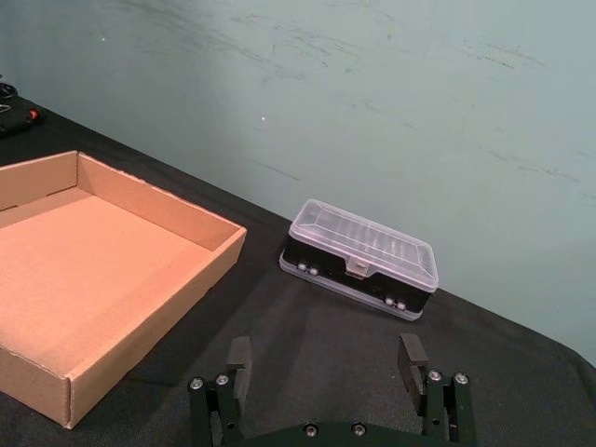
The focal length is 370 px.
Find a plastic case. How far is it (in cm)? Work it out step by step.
Location: (342, 251)
Edge pixels: (289, 230), (436, 289)
Span in pixels = √((436 - 289)² + (289 - 230)²) = 158 px
Actual span ≈ 15.1 cm
Depth = focal length × actual span / span in pixels = 370 × 15.1 / 158 = 35.4 cm
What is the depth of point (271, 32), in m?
0.659
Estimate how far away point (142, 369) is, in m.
0.234
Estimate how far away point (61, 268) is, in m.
0.283
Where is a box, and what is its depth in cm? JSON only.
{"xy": [108, 258], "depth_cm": 31.0}
